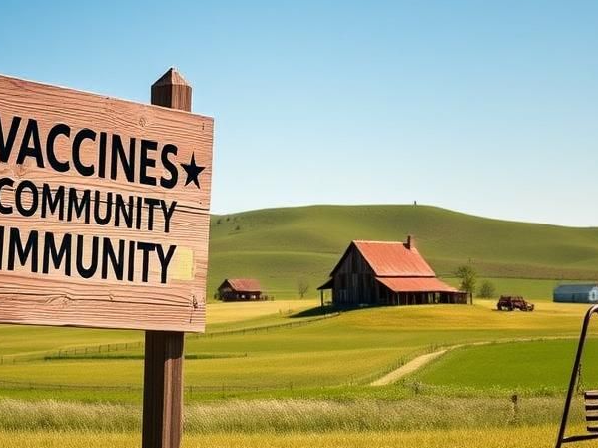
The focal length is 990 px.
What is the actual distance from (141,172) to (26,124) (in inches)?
34.0

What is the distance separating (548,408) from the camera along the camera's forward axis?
2616 centimetres

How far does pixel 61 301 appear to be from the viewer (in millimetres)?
6317

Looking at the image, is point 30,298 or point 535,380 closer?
point 30,298

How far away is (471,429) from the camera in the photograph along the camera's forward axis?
72.5 feet

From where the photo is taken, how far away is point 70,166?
6.43 meters

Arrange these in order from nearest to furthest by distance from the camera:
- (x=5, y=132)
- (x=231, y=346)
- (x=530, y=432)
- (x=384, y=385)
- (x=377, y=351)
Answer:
1. (x=5, y=132)
2. (x=530, y=432)
3. (x=384, y=385)
4. (x=377, y=351)
5. (x=231, y=346)

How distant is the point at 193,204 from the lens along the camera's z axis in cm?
703

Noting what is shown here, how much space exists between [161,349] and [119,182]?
1.22m

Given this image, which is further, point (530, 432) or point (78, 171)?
point (530, 432)

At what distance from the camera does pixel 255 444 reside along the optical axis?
18.5 m

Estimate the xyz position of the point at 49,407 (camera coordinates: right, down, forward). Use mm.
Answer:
(-6367, 4686, 25235)

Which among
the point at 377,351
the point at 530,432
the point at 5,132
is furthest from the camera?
the point at 377,351

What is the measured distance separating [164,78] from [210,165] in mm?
699

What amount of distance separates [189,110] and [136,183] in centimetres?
72

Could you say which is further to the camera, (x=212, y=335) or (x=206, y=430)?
(x=212, y=335)

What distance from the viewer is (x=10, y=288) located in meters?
6.13

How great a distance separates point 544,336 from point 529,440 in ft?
163

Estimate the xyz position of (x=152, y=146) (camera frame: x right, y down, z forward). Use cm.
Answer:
(-100, -53, 685)

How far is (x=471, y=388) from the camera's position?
32264 millimetres

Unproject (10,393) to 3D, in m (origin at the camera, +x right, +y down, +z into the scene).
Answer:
(-10.71, 6.30, 36.77)

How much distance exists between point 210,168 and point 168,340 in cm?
126

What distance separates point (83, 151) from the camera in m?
6.50
